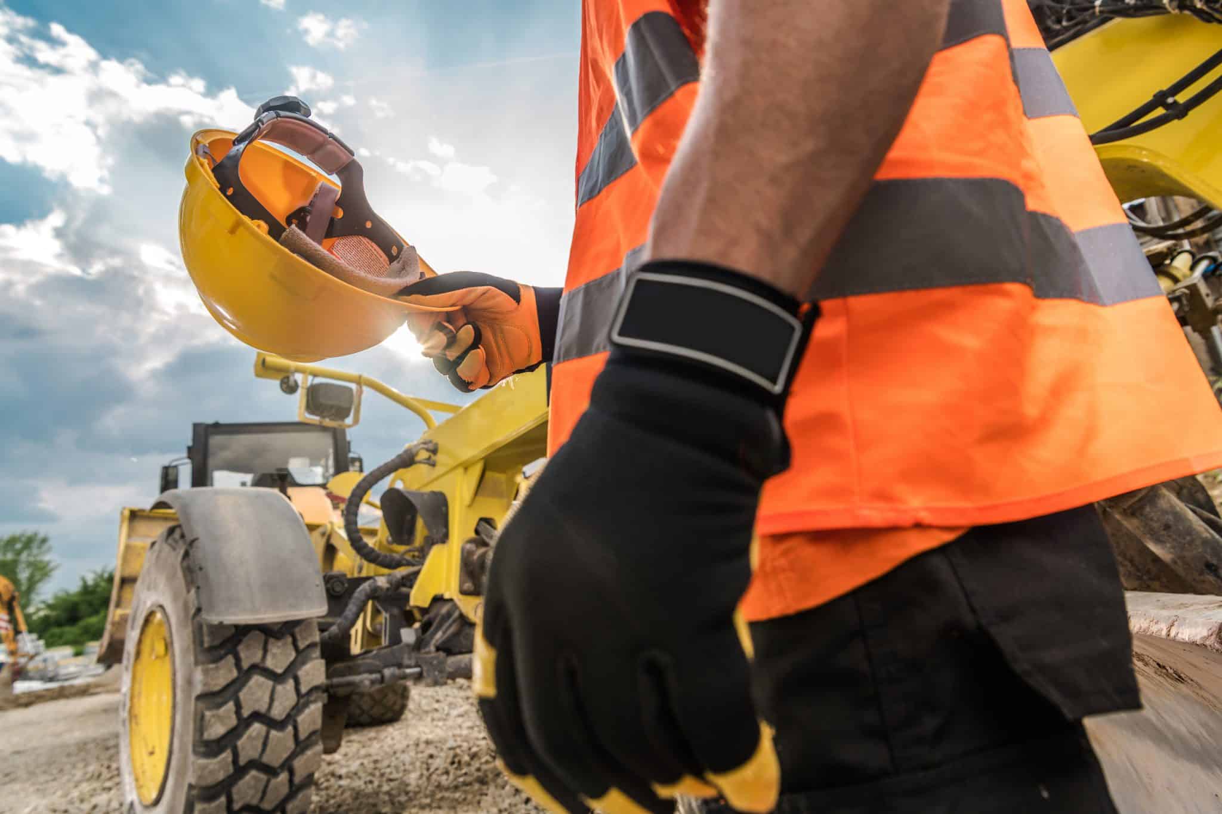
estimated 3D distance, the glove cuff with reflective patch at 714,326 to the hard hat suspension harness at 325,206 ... 27.2 inches.
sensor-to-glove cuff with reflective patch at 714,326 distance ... 13.2 inches.
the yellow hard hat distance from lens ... 29.7 inches.
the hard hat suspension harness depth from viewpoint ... 35.6 inches.
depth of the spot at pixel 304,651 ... 42.7 inches.
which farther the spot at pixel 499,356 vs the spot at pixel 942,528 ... The spot at pixel 499,356.
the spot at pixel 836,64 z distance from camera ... 13.6 inches.
